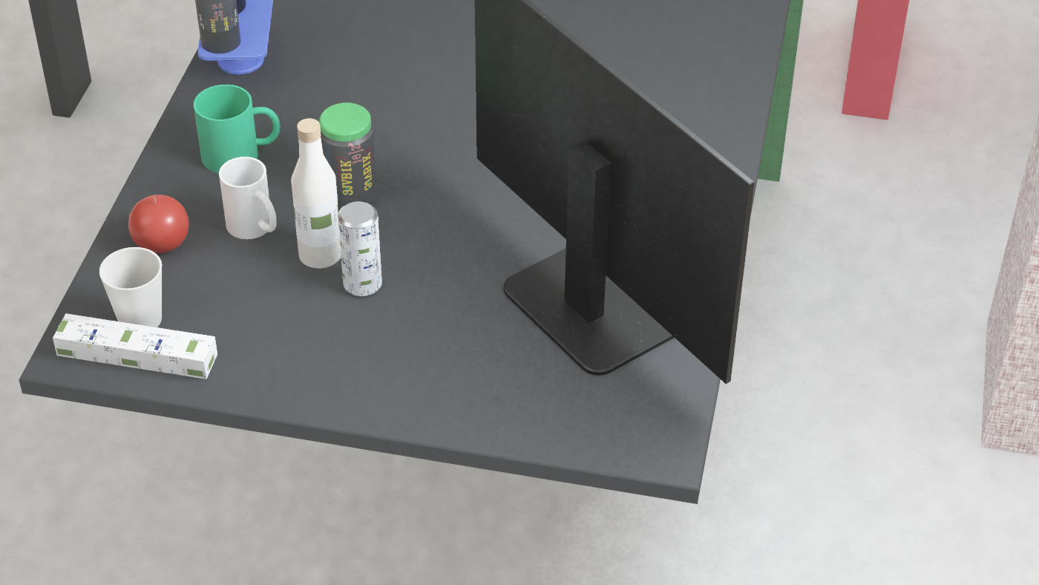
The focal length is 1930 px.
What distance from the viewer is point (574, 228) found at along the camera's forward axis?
252.0 centimetres

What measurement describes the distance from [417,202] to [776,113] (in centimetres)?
129.4

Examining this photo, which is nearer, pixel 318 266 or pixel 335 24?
pixel 318 266

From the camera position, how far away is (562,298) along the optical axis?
2632 mm

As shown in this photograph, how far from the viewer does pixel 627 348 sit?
2564 mm

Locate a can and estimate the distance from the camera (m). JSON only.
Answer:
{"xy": [360, 249], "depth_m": 2.578}

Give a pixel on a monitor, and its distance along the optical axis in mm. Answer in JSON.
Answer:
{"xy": [608, 199], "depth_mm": 2461}

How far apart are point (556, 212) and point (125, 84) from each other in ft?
6.182

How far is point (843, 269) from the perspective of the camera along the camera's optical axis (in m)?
3.806

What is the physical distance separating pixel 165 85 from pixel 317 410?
1.889 meters

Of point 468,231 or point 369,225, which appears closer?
point 369,225

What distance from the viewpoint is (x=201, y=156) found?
2836 millimetres

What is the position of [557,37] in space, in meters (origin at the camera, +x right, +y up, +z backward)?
(0.047, 0.317, -2.401)

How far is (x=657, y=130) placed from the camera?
90.59 inches

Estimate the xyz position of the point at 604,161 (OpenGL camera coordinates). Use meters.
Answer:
(0.106, 0.164, -2.422)

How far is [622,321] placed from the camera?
8.533 ft

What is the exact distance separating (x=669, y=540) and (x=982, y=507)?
21.87 inches

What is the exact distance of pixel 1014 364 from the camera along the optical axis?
3.319 m
